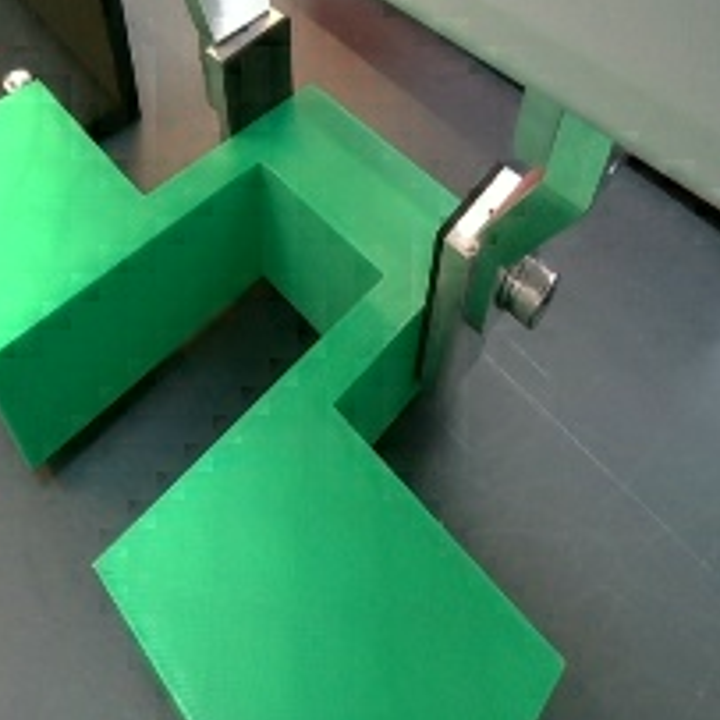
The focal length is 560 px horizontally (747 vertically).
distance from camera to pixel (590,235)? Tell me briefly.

Around 19.1 cm.

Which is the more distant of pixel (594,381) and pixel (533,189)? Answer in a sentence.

That's pixel (594,381).

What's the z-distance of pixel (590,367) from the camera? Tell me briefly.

16.4 cm, roughly.

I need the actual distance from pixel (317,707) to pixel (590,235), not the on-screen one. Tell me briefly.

About 15.7 cm.

